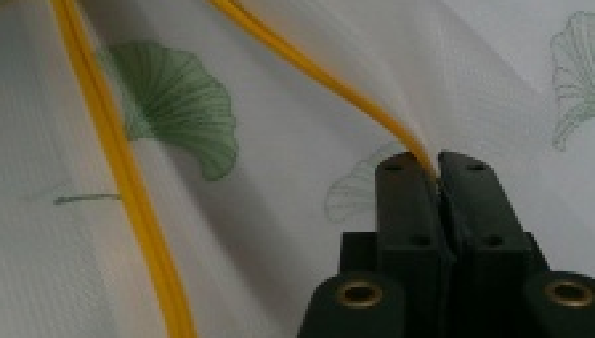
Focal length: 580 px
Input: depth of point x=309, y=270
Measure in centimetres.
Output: 14 centimetres
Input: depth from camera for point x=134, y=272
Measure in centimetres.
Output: 13 centimetres
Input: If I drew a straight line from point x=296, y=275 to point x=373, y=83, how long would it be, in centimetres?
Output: 6 centimetres
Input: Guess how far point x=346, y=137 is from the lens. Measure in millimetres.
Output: 159 millimetres
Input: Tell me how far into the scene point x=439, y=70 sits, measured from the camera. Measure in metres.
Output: 0.16 metres
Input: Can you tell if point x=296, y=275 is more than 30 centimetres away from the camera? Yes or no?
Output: No
